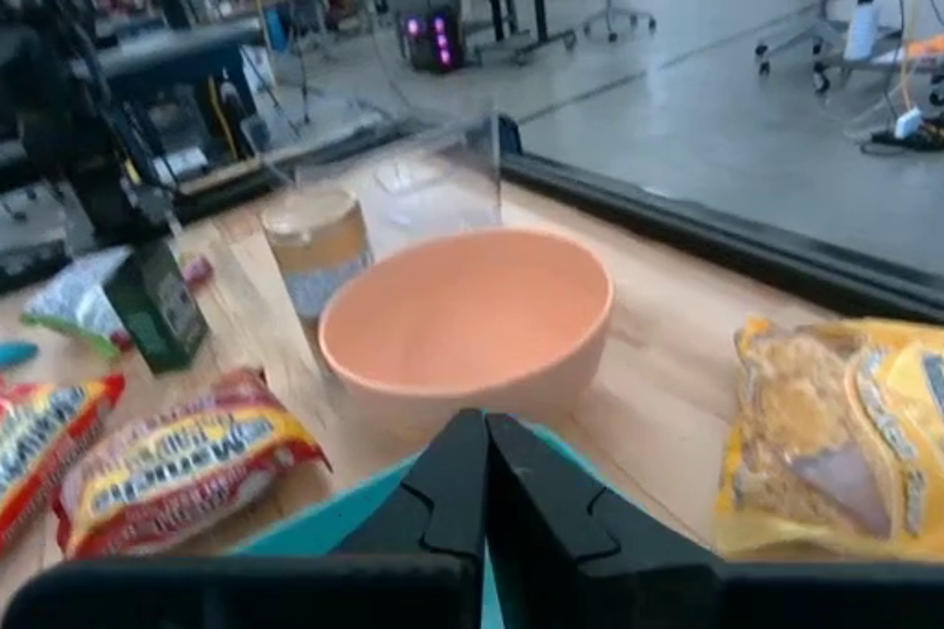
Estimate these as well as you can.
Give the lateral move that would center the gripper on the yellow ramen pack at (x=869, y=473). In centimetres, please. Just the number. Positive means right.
15.2
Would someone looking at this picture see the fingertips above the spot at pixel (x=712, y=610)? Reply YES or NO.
YES
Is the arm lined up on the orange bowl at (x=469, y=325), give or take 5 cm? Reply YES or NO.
NO
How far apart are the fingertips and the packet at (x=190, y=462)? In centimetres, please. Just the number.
21.0
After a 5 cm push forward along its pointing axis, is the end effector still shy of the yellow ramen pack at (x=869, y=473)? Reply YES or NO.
YES
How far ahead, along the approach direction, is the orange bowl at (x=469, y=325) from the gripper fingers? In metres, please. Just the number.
0.255
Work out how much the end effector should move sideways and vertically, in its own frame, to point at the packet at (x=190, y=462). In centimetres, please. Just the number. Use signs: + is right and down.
[-12.2, 9.6]
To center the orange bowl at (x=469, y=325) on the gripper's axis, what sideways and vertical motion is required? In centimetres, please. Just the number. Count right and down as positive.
[1.3, 7.0]
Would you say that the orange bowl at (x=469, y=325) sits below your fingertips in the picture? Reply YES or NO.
NO
